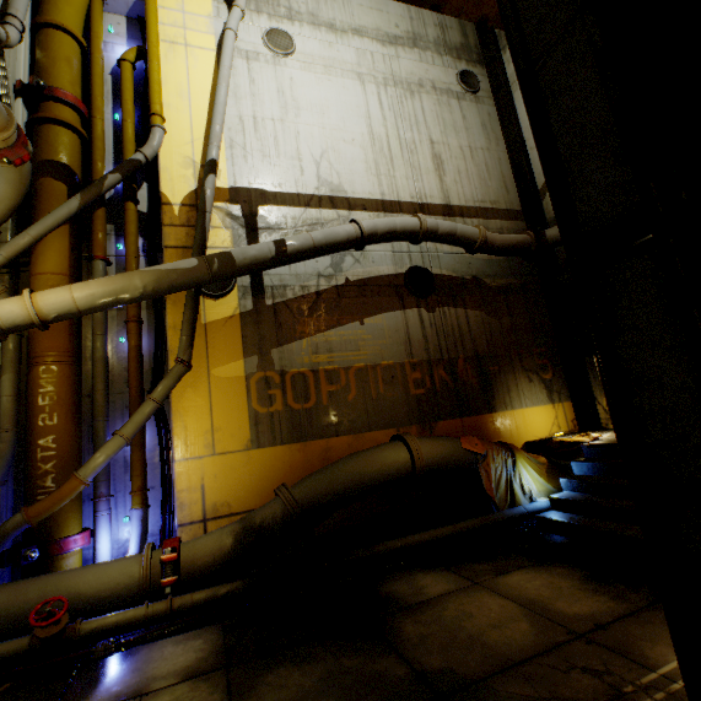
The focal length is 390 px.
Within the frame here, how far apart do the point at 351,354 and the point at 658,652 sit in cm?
617

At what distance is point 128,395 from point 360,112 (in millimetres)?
8672

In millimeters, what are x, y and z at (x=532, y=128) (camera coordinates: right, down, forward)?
(1377, -1686, 2966)

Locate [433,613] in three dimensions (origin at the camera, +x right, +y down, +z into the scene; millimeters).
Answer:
(920, 2891, 4394)

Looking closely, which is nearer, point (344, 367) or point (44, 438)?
point (44, 438)

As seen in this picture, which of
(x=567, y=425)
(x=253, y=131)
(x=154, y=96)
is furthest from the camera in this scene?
(x=567, y=425)

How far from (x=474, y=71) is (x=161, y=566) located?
14.6 meters

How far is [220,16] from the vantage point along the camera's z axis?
9.21 m

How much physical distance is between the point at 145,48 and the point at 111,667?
11.0 metres

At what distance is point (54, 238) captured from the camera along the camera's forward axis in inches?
263

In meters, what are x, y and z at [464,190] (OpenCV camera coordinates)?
(3.10, -4.33, 10.62)

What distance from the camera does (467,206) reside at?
414 inches

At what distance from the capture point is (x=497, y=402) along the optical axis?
940 centimetres

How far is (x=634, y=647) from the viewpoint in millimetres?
3363

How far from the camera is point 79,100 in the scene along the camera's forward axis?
24.5ft

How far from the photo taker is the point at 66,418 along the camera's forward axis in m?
6.25

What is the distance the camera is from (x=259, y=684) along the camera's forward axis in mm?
3557

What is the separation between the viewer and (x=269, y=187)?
28.3ft

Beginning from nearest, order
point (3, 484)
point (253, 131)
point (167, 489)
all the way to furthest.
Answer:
1. point (3, 484)
2. point (167, 489)
3. point (253, 131)

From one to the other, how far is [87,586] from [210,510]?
2024 mm

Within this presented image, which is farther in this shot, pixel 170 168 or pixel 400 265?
pixel 400 265

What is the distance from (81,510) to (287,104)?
370 inches

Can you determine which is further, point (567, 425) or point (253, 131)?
point (567, 425)
